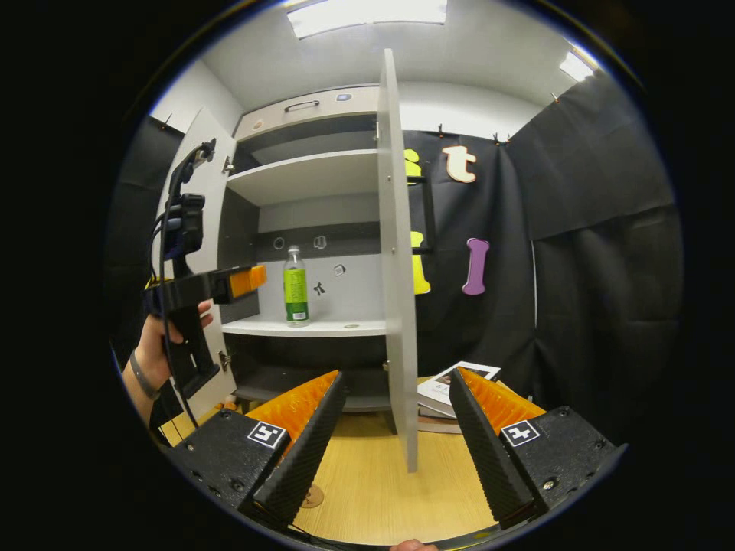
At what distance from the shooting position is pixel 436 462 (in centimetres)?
28.5

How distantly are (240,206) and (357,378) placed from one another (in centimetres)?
70.2

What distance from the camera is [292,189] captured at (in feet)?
2.122

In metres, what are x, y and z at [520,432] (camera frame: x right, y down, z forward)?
(0.057, 0.068, 0.051)

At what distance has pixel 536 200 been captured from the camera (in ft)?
2.739

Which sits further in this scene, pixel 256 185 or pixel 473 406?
pixel 256 185

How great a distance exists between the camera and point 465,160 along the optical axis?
36.55 inches

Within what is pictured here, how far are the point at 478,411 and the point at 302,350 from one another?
796 mm

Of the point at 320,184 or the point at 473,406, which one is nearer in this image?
the point at 473,406

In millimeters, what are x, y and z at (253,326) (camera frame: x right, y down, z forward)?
(-296, 139, 527)

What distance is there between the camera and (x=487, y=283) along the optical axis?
91.8 cm

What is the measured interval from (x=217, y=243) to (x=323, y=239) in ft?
1.170

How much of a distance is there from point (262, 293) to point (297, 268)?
0.932 ft

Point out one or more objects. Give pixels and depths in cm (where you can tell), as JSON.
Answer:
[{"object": "round coaster", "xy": [312, 496]}, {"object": "bottle", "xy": [295, 287], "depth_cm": 56.1}, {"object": "wooden table", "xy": [376, 482]}]

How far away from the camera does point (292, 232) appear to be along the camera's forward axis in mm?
757

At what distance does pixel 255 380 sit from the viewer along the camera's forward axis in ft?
1.885

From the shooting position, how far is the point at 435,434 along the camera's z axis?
39.1 centimetres

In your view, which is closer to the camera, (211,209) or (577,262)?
(211,209)
